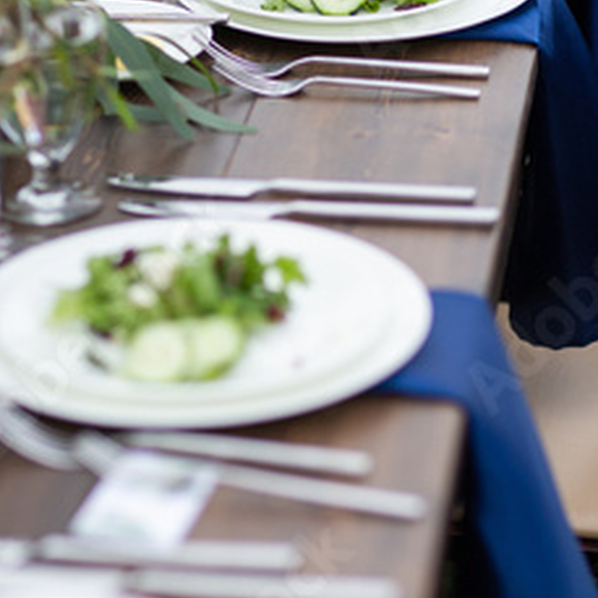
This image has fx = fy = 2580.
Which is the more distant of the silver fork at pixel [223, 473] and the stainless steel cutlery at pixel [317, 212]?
stainless steel cutlery

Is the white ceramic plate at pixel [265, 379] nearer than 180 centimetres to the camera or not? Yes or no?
Yes.

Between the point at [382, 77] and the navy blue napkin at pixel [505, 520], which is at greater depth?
point at [382, 77]

